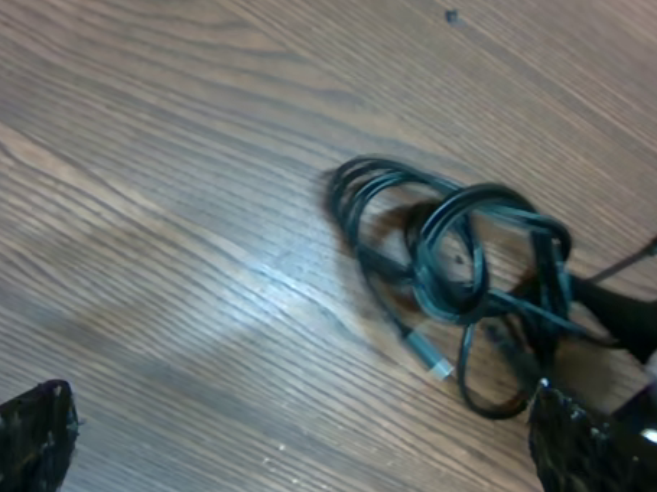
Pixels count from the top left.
Of pixel x=495, y=46 and pixel x=552, y=422, nearest the camera position is pixel x=552, y=422.
The z-distance from the camera to pixel x=416, y=42 is 0.31 m.
Pixel x=85, y=137 lies at a distance from pixel x=552, y=422 of about 0.25 m.
From the viewpoint of this photo, pixel x=558, y=103 is 0.34 m away.
